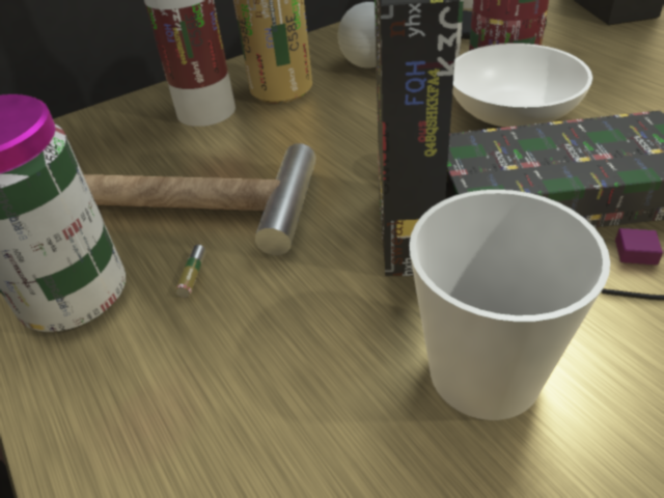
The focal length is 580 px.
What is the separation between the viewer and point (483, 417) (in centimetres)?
32.0

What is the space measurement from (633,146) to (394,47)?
0.785ft

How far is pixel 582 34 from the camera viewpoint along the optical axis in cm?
67.1

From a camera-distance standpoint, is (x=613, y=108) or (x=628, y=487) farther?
(x=613, y=108)

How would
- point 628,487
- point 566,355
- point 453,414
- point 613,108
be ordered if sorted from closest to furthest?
point 628,487
point 453,414
point 566,355
point 613,108

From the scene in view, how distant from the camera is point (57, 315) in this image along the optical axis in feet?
1.235

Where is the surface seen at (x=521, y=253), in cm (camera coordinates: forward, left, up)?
(32.4, -10.5, -0.3)

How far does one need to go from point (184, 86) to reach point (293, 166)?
0.162m

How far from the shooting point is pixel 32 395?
35.6cm

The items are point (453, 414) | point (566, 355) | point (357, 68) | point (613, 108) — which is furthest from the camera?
point (357, 68)

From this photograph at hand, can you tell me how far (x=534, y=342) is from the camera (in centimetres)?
25.9

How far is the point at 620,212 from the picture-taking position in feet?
1.380

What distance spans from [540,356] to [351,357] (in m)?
0.124

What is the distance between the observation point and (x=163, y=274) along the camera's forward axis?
427mm

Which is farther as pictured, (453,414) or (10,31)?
(10,31)

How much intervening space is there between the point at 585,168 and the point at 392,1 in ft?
0.702

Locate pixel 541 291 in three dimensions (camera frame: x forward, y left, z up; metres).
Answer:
(0.325, -0.116, -0.023)

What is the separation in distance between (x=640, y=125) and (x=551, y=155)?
0.085 metres

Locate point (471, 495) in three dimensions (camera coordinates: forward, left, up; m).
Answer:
(0.292, -0.070, -0.123)

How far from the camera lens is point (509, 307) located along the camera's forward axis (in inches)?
13.64

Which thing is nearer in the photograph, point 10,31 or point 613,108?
point 613,108

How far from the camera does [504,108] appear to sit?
0.492m

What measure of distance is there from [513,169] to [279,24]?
26.4 centimetres
